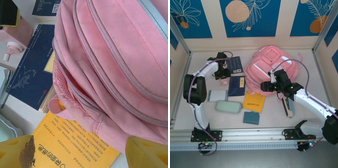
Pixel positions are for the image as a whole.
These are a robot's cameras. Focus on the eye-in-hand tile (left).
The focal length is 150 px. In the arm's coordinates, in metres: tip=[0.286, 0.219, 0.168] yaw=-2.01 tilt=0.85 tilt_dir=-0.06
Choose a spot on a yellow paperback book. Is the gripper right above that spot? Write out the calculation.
Yellow paperback book: at (71, 150)
Spot straight below the gripper: (109, 140)
Offset right in the picture ≈ -0.073 m
Offset up in the picture ≈ -0.018 m
Picture right, in the arm's axes = (cos(yaw), sin(yaw)) = (cos(-2.01), sin(-2.01)) = (-0.425, -0.905)
Picture up, in the arm's axes = (-sin(yaw), cos(yaw)) = (0.905, -0.425)
Move = offset right · picture right + offset up · picture up = -0.073 · (-0.425, -0.905) + (-0.018) · (0.905, -0.425) = (0.015, 0.074) m
Goal = tip + move = (0.286, 0.219) + (0.015, 0.074) = (0.301, 0.293) m
Distance to move = √(0.015² + 0.074²) = 0.076 m
Lined up (within 0.02 m)? 0.076 ≥ 0.02, so no
